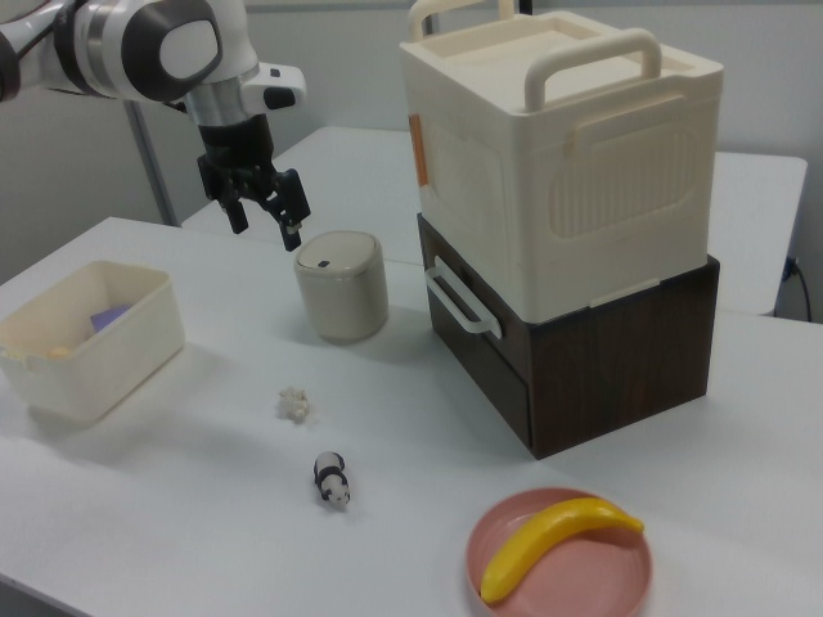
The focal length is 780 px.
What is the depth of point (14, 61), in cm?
71.1
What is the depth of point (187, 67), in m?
0.727
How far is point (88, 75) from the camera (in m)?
0.729
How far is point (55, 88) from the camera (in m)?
0.764
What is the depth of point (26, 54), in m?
0.722
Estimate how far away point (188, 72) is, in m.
0.729
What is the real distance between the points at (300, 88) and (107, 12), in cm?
20.3
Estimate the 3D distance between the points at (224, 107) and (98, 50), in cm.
14.2
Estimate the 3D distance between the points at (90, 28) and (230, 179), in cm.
23.6
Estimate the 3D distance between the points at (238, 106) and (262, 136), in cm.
5.3
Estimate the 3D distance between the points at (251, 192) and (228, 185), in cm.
3.7
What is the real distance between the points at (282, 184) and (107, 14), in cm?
24.3
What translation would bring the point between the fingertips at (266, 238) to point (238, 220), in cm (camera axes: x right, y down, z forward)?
-3.8, -2.4, 1.3
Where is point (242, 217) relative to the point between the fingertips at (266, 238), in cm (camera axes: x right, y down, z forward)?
-3.4, -2.7, 1.7
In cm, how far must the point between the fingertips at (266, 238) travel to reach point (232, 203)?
6.0
